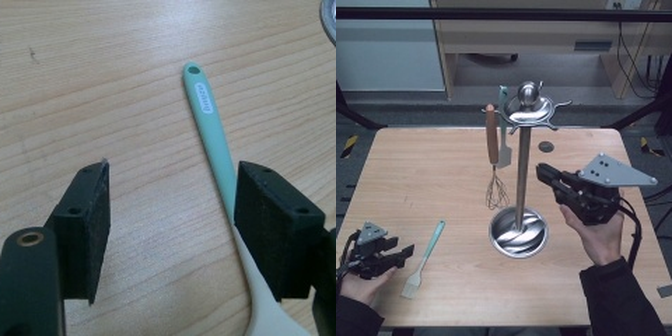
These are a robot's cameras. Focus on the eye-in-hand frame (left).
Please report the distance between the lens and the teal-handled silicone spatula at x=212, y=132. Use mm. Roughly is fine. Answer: 174 mm
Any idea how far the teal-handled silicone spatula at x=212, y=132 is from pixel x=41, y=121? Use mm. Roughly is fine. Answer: 97 mm
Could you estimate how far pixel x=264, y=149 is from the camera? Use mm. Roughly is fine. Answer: 183 mm
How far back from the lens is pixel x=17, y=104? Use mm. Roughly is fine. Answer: 172 mm
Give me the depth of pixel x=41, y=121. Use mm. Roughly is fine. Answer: 168 mm
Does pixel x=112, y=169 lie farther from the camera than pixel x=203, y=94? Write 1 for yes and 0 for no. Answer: 0
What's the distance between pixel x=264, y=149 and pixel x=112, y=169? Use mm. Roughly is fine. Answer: 89 mm
